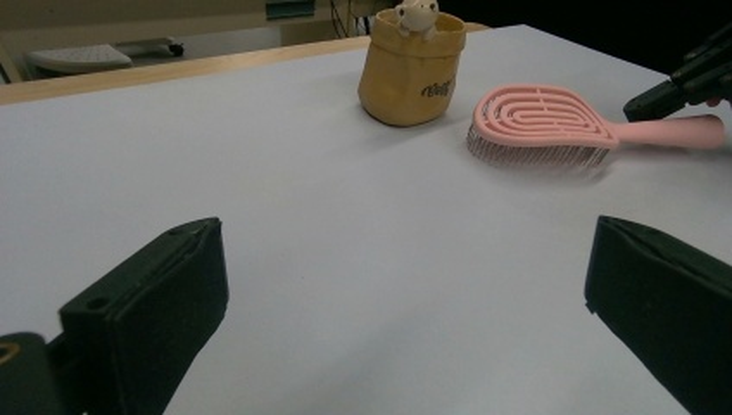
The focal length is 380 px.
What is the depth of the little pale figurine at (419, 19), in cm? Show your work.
True size ≈ 2.6 cm
Edge pixels: (399, 19), (435, 19)
Apparent size = 435 - 399 = 36 px
Depth = focal length · true size / apparent size = 380 · 2.6 / 36 = 27.4 cm
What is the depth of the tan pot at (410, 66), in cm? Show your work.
True size ≈ 7.4 cm
Edge pixels: (366, 57), (454, 77)
Apparent size = √((454 - 366)² + (77 - 57)²) = 90 px
Depth = focal length · true size / apparent size = 380 · 7.4 / 90 = 31.2 cm
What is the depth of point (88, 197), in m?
0.22
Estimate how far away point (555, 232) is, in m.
0.24
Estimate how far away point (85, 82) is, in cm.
36.5
